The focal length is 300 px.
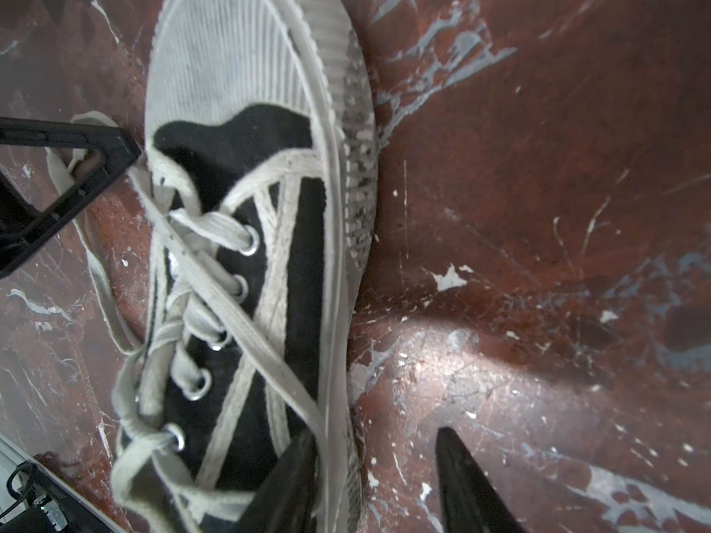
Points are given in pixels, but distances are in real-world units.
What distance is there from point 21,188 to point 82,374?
0.516 feet

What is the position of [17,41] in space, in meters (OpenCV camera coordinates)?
(-0.223, -0.140, 0.214)

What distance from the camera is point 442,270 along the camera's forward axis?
0.12 metres

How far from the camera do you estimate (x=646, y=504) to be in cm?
9.9

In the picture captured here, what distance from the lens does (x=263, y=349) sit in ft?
0.31

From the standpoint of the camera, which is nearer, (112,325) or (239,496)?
(239,496)

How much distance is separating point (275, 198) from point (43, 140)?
138 millimetres

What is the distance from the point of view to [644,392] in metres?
0.09

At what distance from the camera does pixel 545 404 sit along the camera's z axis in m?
0.11

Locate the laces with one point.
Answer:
[200,225]

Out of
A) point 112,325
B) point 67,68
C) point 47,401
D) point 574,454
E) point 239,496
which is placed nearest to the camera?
point 239,496

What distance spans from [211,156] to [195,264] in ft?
0.12

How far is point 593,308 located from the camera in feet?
0.31

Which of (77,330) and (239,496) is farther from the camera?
(77,330)

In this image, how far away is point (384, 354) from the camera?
0.446ft

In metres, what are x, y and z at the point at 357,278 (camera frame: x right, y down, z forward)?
(0.001, 0.005, 0.120)

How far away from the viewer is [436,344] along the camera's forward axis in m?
0.12

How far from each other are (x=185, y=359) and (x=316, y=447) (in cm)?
5.0
